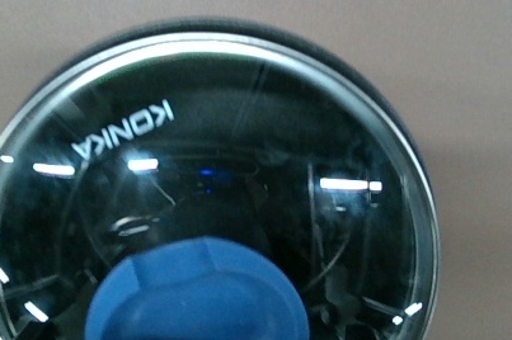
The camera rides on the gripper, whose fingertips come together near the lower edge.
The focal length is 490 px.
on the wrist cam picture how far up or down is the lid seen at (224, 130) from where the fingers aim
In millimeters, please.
68 up

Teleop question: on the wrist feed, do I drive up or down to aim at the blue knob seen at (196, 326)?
up

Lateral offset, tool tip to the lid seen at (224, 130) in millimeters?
8 right

